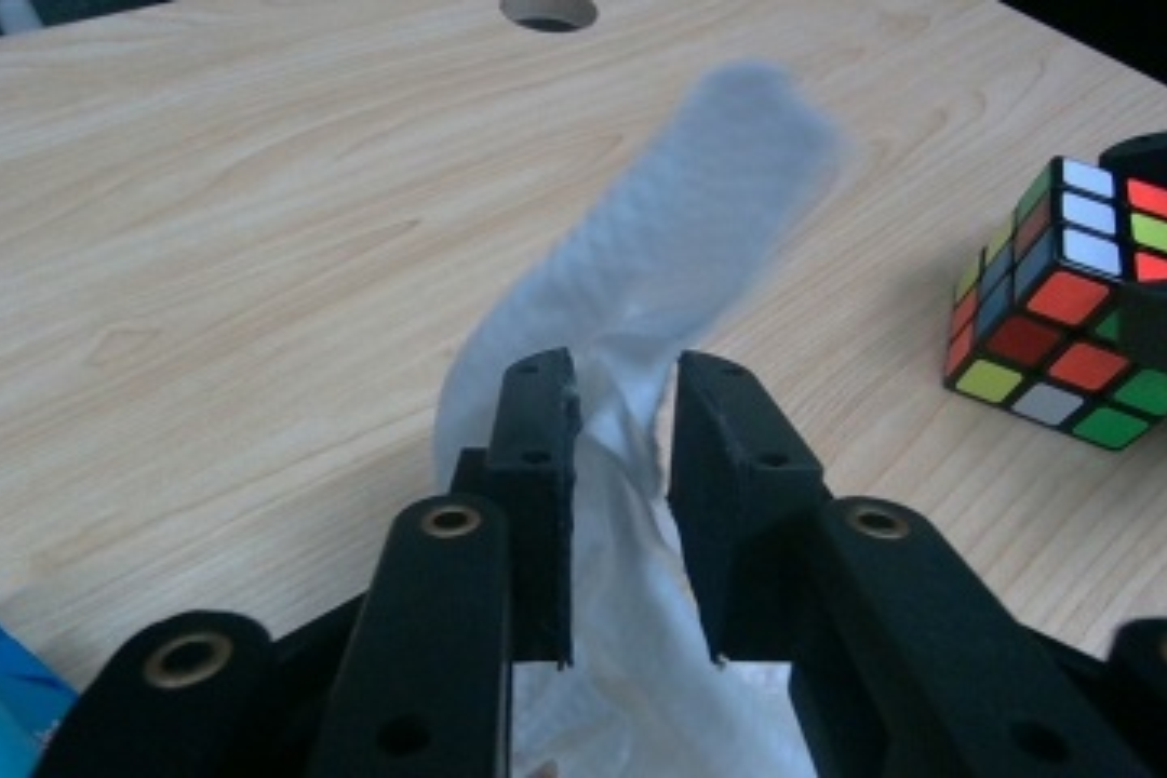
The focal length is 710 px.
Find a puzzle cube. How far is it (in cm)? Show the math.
Location: (1100, 231)
Edges: (1057, 431), (1142, 182)
Apparent size = sqrt((1142 - 1057)^2 + (431 - 182)^2) = 263 px
Real size ≈ 7.7 cm
Distance = focal length * real size / apparent size = 710 * 7.7 / 263 = 20.8 cm
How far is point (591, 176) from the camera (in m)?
0.277
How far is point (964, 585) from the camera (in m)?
0.062
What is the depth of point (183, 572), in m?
0.171
